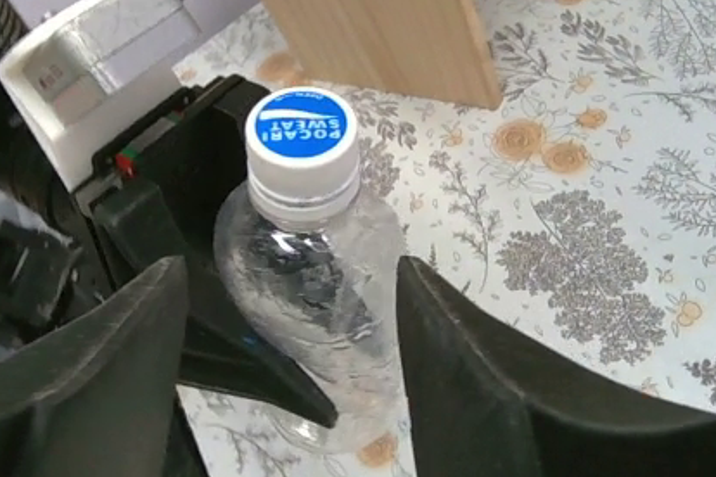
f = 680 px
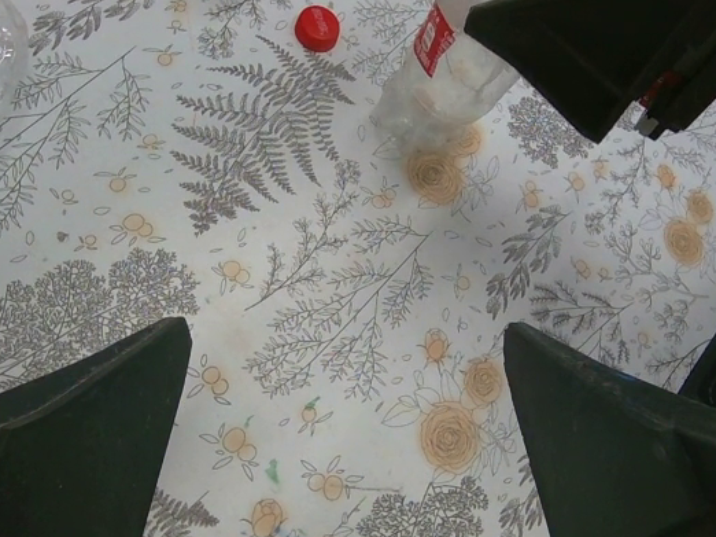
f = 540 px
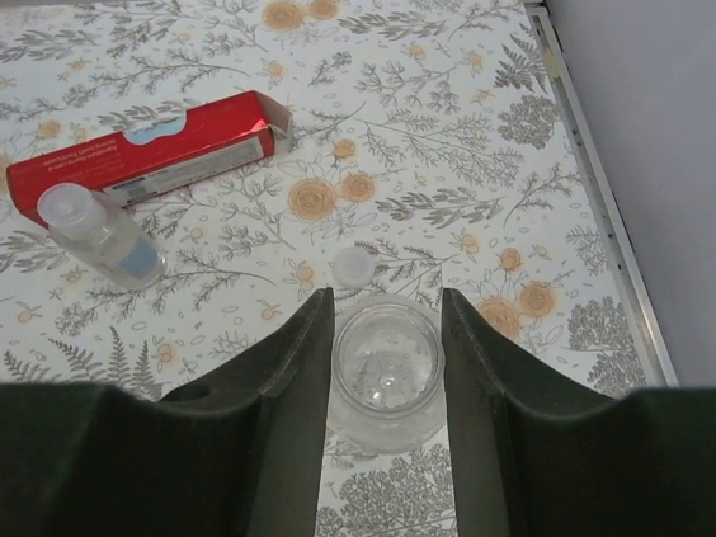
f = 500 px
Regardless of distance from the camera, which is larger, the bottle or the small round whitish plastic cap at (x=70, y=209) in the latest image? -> the bottle
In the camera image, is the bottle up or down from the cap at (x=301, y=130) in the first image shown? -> down
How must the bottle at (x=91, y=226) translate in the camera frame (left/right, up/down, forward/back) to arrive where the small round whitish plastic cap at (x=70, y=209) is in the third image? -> 0.7 cm left, 0.9 cm up, 0.7 cm back
